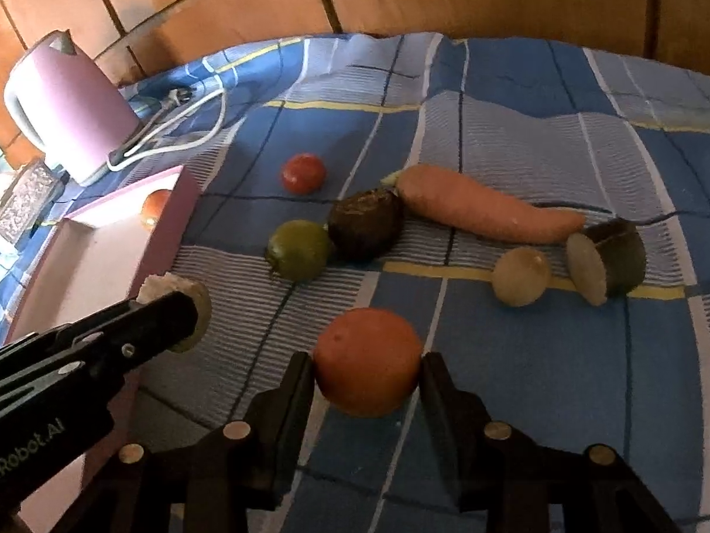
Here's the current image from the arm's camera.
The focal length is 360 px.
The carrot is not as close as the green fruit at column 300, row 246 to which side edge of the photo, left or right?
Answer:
left
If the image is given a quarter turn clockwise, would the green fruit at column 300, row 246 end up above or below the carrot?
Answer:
above
